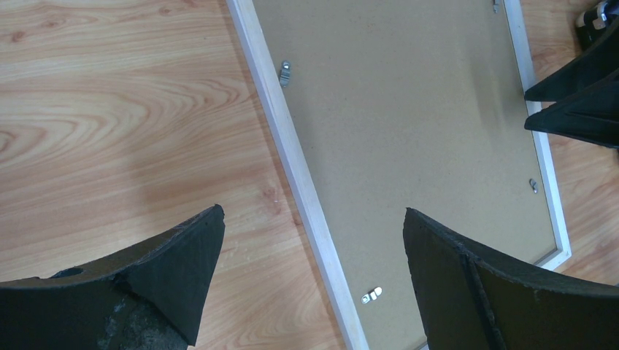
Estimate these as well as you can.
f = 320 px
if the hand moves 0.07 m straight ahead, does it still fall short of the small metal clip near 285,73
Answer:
yes
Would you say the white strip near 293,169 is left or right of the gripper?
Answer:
That's left.
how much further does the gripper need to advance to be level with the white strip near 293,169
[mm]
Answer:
Around 99 mm forward.
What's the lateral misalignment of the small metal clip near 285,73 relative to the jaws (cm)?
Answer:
2.6 cm left to line up with the small metal clip near 285,73.
